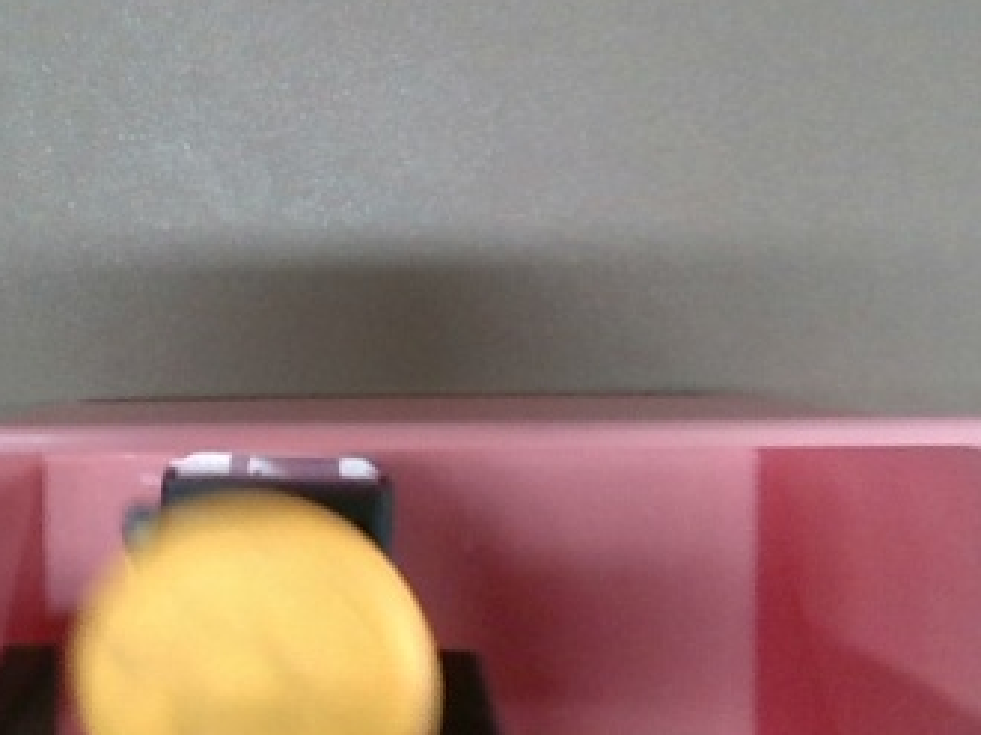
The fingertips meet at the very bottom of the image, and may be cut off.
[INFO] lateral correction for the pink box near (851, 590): Right
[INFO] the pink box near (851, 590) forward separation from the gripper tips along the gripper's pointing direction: 11 millimeters
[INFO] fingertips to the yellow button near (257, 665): 41 millimeters
